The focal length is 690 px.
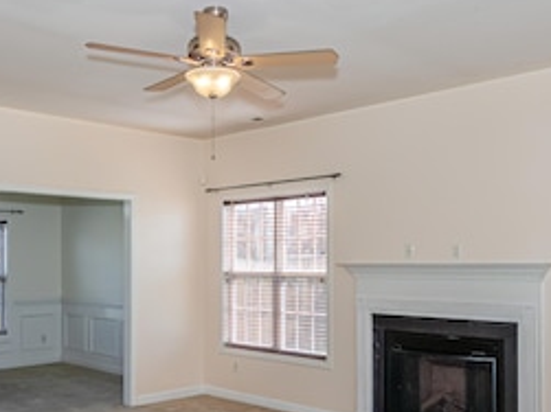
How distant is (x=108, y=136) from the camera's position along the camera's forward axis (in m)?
6.58

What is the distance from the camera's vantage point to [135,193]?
6767 millimetres

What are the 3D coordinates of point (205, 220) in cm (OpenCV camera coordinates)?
(-75, 17, 736)

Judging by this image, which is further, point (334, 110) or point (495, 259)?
point (334, 110)

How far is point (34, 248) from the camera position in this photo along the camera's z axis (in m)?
9.47

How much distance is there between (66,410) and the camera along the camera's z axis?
6445 mm

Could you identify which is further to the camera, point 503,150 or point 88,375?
point 88,375

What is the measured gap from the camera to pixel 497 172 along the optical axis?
516 centimetres

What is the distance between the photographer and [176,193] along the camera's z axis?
7.14 meters

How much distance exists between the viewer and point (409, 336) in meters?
5.48

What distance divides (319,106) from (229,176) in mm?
1585

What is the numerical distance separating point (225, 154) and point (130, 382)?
2497 mm

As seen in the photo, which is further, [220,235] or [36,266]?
[36,266]

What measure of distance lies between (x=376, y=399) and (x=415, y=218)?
1.53 m

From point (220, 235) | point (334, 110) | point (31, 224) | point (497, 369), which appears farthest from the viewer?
point (31, 224)

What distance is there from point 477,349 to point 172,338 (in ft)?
10.5

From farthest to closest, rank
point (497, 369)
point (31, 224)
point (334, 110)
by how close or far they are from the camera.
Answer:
1. point (31, 224)
2. point (334, 110)
3. point (497, 369)

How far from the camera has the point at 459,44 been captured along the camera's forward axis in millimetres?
4306

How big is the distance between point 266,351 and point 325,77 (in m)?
2.92

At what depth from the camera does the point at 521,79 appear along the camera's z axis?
16.5 ft

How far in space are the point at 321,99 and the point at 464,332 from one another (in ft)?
6.95

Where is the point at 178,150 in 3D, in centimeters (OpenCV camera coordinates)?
(-100, -56, 718)

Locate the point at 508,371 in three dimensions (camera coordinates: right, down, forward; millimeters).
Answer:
(1659, 1195, 4945)
